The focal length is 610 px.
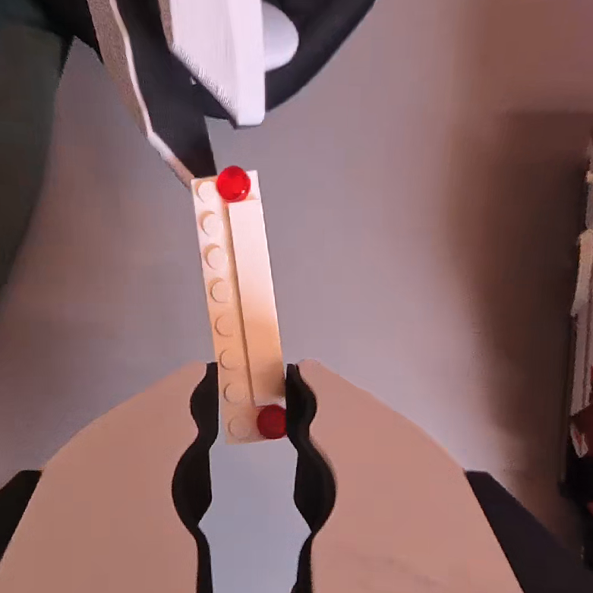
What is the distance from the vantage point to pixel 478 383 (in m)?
0.245

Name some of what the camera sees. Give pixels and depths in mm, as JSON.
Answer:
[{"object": "long cream studded plate", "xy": [237, 294], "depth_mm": 147}, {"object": "grey table", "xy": [474, 74], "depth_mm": 294}]

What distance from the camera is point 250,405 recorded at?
141mm

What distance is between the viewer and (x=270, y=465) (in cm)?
24.6

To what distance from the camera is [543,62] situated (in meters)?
0.291

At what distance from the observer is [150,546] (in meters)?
0.076

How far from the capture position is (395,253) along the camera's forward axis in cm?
27.1

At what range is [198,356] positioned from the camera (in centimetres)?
26.7

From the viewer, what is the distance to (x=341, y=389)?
0.115 meters
